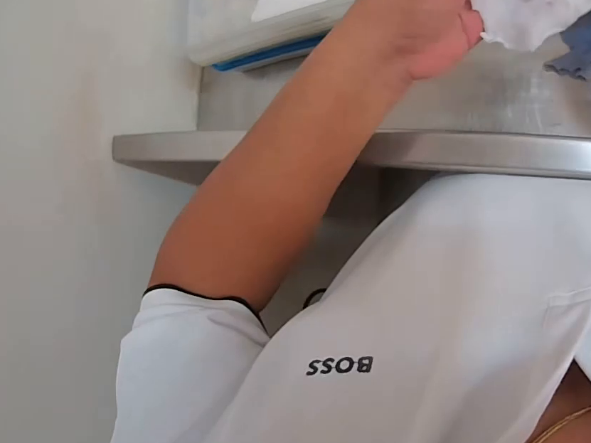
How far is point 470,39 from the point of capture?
0.837 ft

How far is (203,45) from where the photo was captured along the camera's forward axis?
19.11 inches

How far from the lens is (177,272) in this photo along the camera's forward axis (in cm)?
30.7

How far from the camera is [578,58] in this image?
0.357 meters

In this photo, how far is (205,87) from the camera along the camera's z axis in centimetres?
60.7
